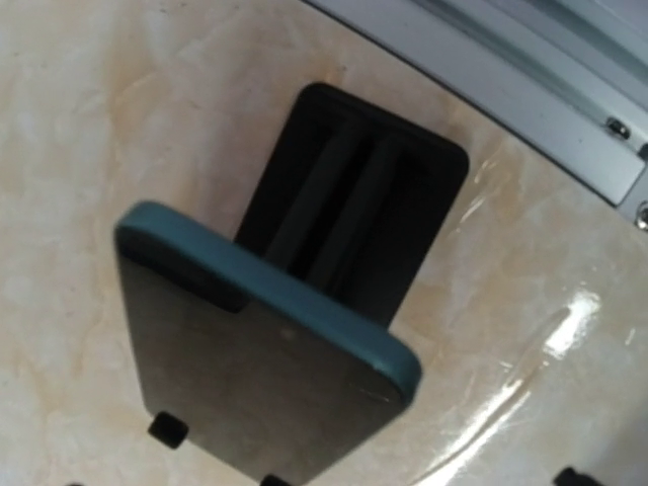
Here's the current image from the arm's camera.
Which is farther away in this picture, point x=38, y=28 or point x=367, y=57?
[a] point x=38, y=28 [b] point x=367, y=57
[a] point x=38, y=28
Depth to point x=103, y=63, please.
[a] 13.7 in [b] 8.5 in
[b] 8.5 in
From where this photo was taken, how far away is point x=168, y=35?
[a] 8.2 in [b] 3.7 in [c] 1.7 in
[a] 8.2 in
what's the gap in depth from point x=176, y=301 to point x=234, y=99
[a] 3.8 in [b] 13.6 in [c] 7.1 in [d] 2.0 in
[a] 3.8 in
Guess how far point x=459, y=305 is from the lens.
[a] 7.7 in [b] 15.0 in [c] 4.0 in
[a] 7.7 in
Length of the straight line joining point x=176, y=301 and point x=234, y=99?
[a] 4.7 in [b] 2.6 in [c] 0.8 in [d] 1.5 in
[a] 4.7 in
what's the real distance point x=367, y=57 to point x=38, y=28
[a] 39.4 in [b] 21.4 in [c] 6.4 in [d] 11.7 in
[c] 6.4 in
